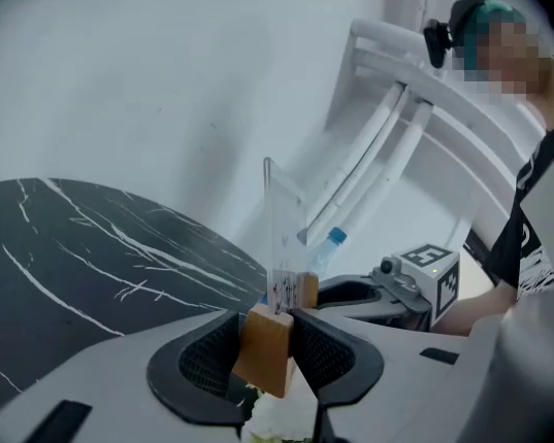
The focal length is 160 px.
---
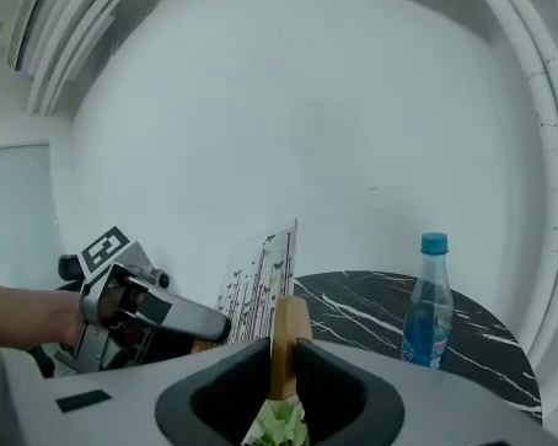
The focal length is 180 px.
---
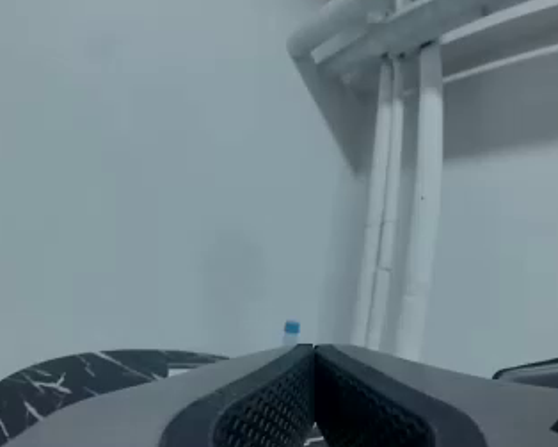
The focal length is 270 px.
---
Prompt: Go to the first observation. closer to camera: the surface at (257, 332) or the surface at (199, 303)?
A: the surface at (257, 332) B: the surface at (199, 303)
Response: A

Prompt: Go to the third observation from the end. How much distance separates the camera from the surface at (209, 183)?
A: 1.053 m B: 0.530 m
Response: B

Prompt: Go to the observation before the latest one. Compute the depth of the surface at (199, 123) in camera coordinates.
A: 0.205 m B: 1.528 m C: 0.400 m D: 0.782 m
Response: D

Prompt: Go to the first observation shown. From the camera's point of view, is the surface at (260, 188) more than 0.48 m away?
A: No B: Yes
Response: B

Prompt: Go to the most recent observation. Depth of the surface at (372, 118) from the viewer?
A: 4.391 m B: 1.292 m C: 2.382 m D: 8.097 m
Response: B

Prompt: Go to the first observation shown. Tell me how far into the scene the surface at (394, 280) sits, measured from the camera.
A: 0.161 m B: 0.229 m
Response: A

